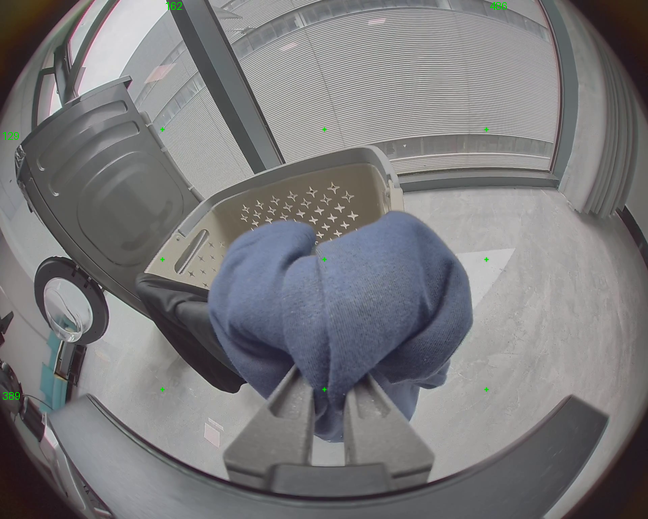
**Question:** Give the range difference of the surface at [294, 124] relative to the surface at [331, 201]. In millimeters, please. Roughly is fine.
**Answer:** 330 millimeters

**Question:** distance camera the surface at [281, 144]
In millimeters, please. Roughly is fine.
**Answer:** 702 millimeters

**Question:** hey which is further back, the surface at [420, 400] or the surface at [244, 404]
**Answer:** the surface at [244, 404]

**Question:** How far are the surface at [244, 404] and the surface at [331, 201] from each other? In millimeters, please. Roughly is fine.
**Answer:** 528 millimeters

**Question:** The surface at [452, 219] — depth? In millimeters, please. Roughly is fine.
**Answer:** 527 millimeters

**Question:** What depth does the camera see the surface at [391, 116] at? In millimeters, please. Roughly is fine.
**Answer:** 541 millimeters

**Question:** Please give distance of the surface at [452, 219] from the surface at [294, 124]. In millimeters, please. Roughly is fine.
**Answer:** 730 millimeters

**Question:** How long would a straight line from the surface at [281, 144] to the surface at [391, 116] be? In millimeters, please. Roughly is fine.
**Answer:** 492 millimeters

